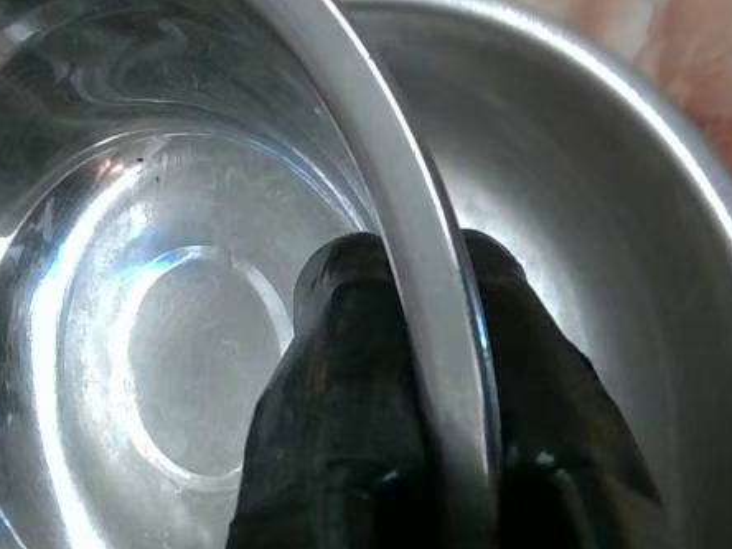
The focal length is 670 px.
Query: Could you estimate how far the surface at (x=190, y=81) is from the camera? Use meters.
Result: 0.113 meters
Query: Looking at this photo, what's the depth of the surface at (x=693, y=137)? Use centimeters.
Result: 12.0 centimeters
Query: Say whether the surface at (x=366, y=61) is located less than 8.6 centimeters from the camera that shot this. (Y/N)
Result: Y
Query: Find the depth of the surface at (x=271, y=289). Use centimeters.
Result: 12.1 centimeters
